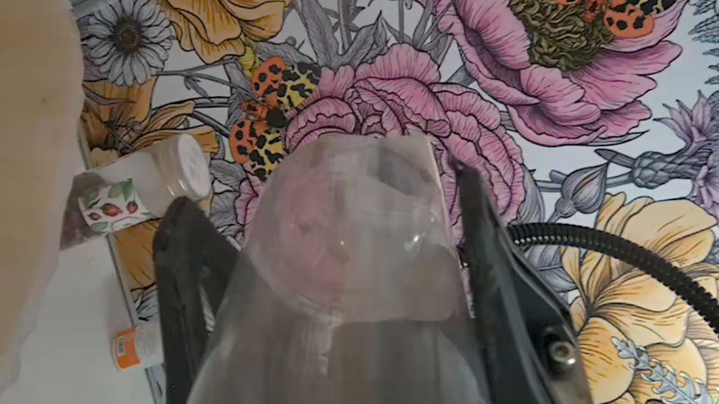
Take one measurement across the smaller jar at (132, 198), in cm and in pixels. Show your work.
Physical size ~ 6.3 cm
Opposite edges: (116, 159), (142, 221)
Apparent size = sqrt((142 - 116)**2 + (221 - 159)**2) = 67 px
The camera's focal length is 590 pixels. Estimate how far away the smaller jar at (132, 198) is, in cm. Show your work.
Depth = focal length * physical size / apparent size = 590 * 6.3 / 67 = 55.5 cm
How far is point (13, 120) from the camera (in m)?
0.234
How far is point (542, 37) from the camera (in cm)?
71.6
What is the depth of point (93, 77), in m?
0.816
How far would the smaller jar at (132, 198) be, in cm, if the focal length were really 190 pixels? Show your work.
Depth = focal length * physical size / apparent size = 190 * 6.3 / 67 = 17.9 cm
